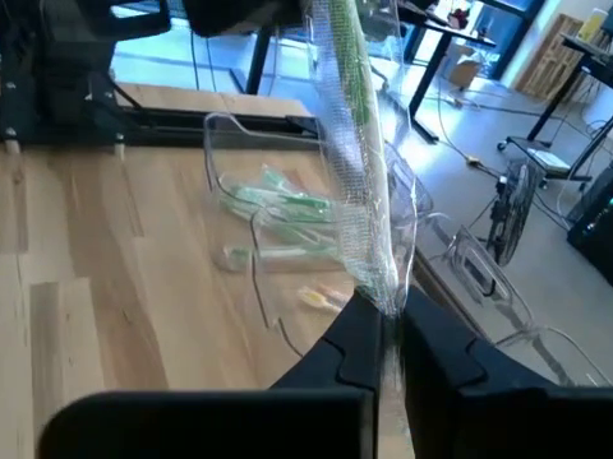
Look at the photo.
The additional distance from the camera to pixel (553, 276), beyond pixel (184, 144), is 1.543 m.
